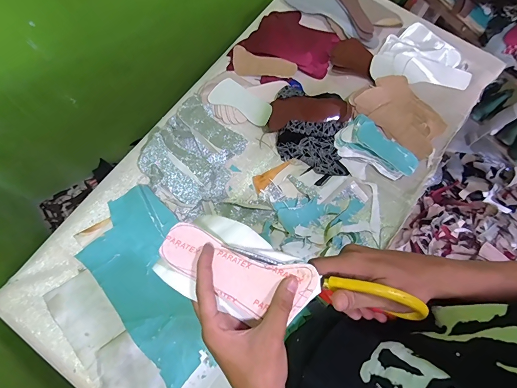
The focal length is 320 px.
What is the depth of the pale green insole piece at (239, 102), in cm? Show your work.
Edge pixels: (213, 87), (271, 115)
True size ≈ 15.4 cm
Size in the image = √((271 − 213)² + (115 − 87)²) = 64 px
Distance from the camera = focal length × true size / size in the image = 320 × 15.4 / 64 = 77.0 cm
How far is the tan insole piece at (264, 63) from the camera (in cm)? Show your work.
Edge pixels: (232, 52), (296, 72)
True size ≈ 17.1 cm
Size in the image = √((296 − 232)² + (72 − 52)²) = 67 px
Distance from the camera = focal length × true size / size in the image = 320 × 17.1 / 67 = 81.7 cm
